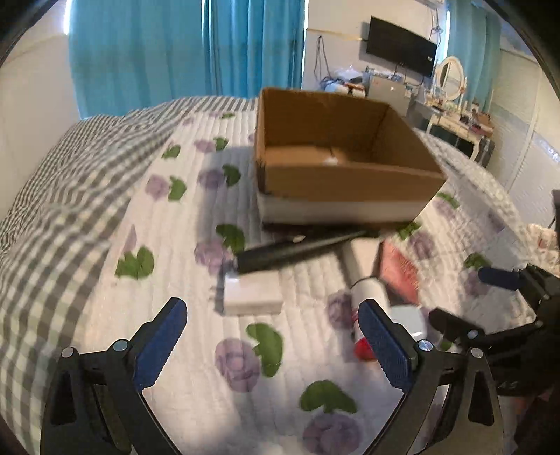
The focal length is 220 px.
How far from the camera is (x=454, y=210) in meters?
0.262

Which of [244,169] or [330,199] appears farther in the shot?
[244,169]

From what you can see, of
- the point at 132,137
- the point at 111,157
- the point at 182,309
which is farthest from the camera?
the point at 132,137

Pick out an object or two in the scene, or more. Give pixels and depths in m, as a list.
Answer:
- small white rectangular block (252,297): 0.187 m
- long black tapered rod (297,249): 0.214 m
- open brown cardboard box (344,182): 0.184 m

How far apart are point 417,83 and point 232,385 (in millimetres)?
2525

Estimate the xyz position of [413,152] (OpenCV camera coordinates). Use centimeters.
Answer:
(20.1, -12.4, 23.9)

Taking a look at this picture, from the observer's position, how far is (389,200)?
0.208 metres

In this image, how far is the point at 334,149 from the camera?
352 mm

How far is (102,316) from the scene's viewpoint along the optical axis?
98 mm

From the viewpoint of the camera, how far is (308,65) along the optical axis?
150.5 cm

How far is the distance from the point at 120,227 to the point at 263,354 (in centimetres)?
16.3

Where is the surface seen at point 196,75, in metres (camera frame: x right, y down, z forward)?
(-0.665, -1.451, 1.408)

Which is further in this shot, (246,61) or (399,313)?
(246,61)

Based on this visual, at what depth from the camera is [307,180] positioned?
0.593 ft

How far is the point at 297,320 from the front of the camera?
0.632 ft

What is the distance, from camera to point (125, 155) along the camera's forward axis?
0.218 meters

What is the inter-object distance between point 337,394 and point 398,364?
0.345 ft

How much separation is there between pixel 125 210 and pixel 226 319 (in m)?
0.141
